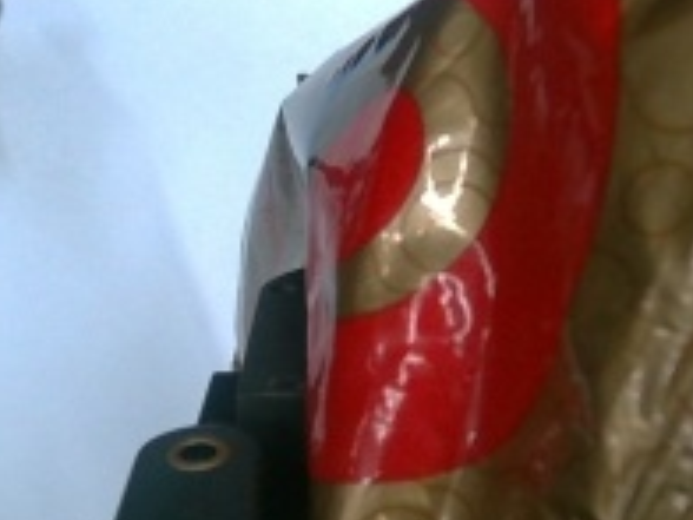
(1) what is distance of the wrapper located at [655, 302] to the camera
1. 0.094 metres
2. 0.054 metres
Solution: 2.
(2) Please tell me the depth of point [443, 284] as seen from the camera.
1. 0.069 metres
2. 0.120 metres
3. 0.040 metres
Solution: 1.
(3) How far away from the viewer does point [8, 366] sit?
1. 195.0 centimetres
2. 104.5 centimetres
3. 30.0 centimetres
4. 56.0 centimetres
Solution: 3.
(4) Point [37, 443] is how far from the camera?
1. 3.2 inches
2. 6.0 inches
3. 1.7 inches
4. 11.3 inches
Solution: 4.
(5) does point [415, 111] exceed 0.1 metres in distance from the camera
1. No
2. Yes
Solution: 1.
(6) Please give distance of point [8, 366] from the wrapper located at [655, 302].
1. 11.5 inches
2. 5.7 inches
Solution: 1.
